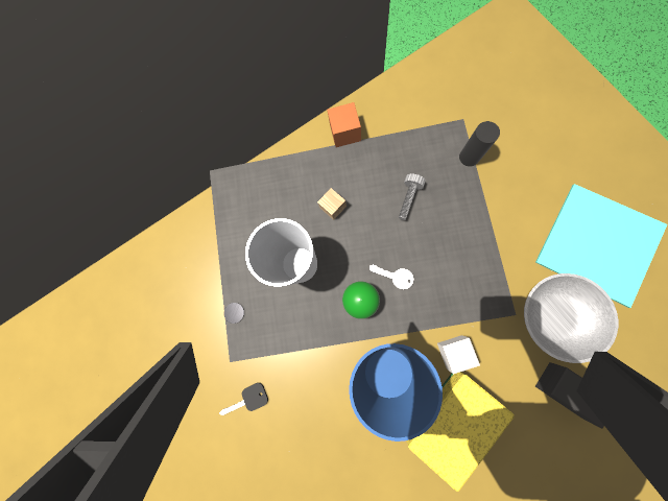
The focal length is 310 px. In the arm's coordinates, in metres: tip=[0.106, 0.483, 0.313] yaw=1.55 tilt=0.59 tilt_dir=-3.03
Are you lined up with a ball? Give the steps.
Ball: at (361, 300)
Spot straight below the gripper: (369, 317)
Offset right in the image ≈ -0.008 m
Offset up in the image ≈ 0.021 m
Image right, in the arm's axes = (cos(yaw), sin(yaw)) = (cos(1.55), sin(1.55)) = (0.021, 1.000)
Image up, in the arm's axes = (-sin(yaw), cos(yaw)) = (-1.000, 0.021)
Move = offset right × image right + offset up × image up = -0.008 × (0.021, 1.000) + 0.021 × (-1.000, 0.021) = (-0.021, -0.008) m
New position = tip + move = (0.106, 0.483) + (-0.021, -0.008) = (0.085, 0.475) m
Length of the move = √((-0.021)² + (-0.008)²) = 0.022 m
Lined up (within 0.02 m)? 0.022 ≥ 0.02, so no
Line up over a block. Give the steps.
Block: at (458, 354)
Spot straight below the gripper: (369, 317)
Offset right in the image ≈ 0.095 m
Offset up in the image ≈ -0.035 m
Image right, in the arm's axes = (cos(yaw), sin(yaw)) = (cos(1.55), sin(1.55)) = (0.021, 1.000)
Image up, in the arm's axes = (-sin(yaw), cos(yaw)) = (-1.000, 0.021)
Move = offset right × image right + offset up × image up = 0.095 × (0.021, 1.000) + (-0.035) × (-1.000, 0.021) = (0.037, 0.094) m
New position = tip + move = (0.106, 0.483) + (0.037, 0.094) = (0.143, 0.577) m
Length of the move = √(0.037² + 0.094²) = 0.101 m
Lined up already (within 0.02 m)? 0.101 ≥ 0.02, so no
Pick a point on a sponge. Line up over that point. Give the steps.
Sponge: at (461, 430)
Spot straight below the gripper: (369, 317)
Offset right in the image ≈ 0.093 m
Offset up in the image ≈ -0.109 m
Image right, in the arm's axes = (cos(yaw), sin(yaw)) = (cos(1.55), sin(1.55)) = (0.021, 1.000)
Image up, in the arm's axes = (-sin(yaw), cos(yaw)) = (-1.000, 0.021)
Move = offset right × image right + offset up × image up = 0.093 × (0.021, 1.000) + (-0.109) × (-1.000, 0.021) = (0.111, 0.091) m
New position = tip + move = (0.106, 0.483) + (0.111, 0.091) = (0.217, 0.574) m
Length of the move = √(0.111² + 0.091²) = 0.144 m
Lined up already (within 0.02 m)? 0.144 ≥ 0.02, so no
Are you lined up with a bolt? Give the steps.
Bolt: at (412, 187)
Spot straight below the gripper: (369, 317)
Offset right in the image ≈ 0.053 m
Offset up in the image ≈ 0.157 m
Image right, in the arm's axes = (cos(yaw), sin(yaw)) = (cos(1.55), sin(1.55)) = (0.021, 1.000)
Image up, in the arm's axes = (-sin(yaw), cos(yaw)) = (-1.000, 0.021)
Move = offset right × image right + offset up × image up = 0.053 × (0.021, 1.000) + 0.157 × (-1.000, 0.021) = (-0.156, 0.056) m
New position = tip + move = (0.106, 0.483) + (-0.156, 0.056) = (-0.050, 0.539) m
Length of the move = √((-0.156)² + 0.056²) = 0.166 m
Lined up (within 0.02 m)? 0.166 ≥ 0.02, so no
